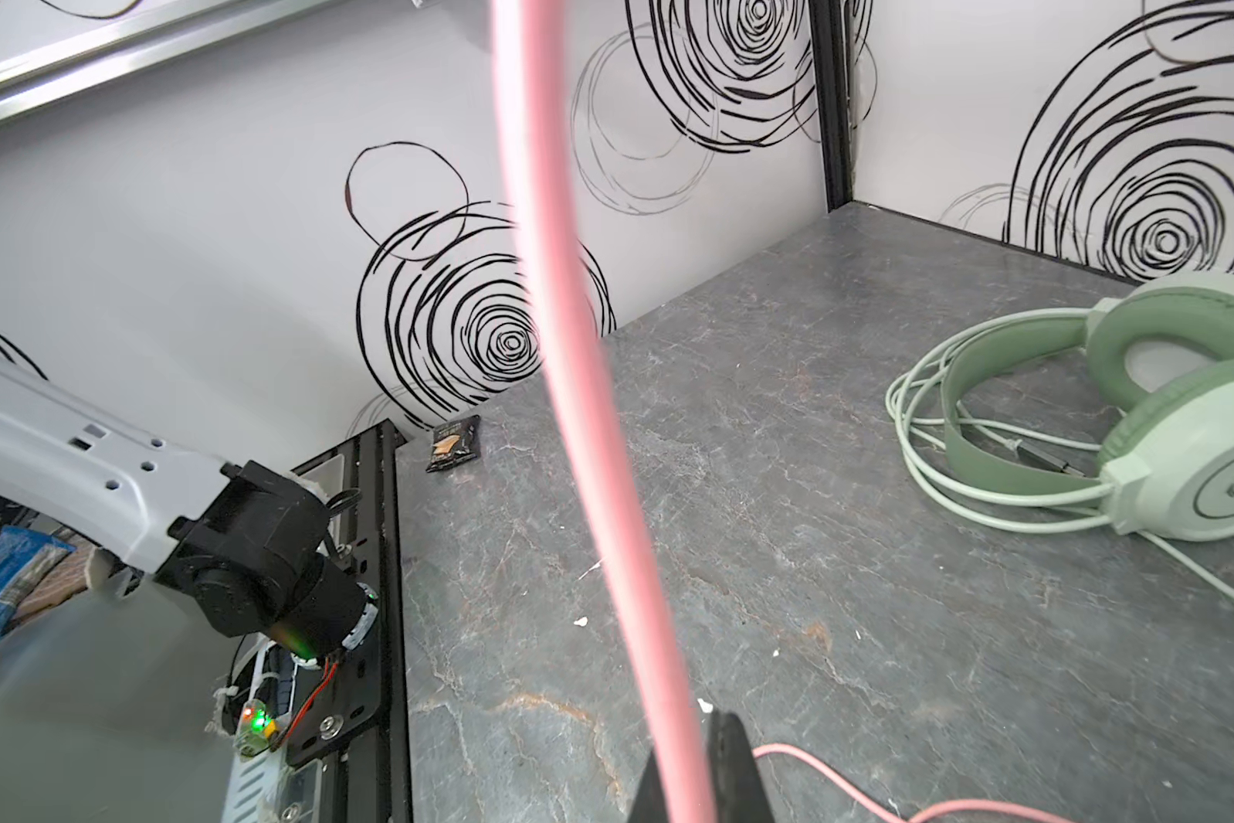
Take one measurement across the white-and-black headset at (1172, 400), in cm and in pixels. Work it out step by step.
Actual span ≈ 16.7 cm
Edge pixels: (1164, 276), (1183, 563)
Span in the image = √((1183 − 1164)² + (563 − 276)²) = 288 px
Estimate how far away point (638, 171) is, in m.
0.680
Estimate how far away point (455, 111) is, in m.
0.565
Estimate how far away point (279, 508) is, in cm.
35.9
